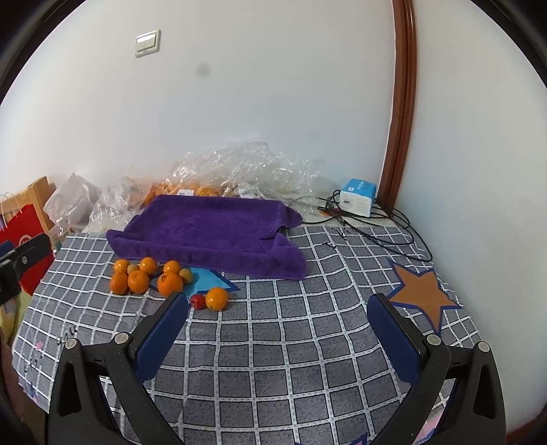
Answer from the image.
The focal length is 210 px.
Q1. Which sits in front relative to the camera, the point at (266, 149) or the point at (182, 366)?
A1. the point at (182, 366)

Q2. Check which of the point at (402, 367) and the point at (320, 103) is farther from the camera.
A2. the point at (320, 103)

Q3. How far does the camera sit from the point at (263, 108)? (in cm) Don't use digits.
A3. fifty-three centimetres

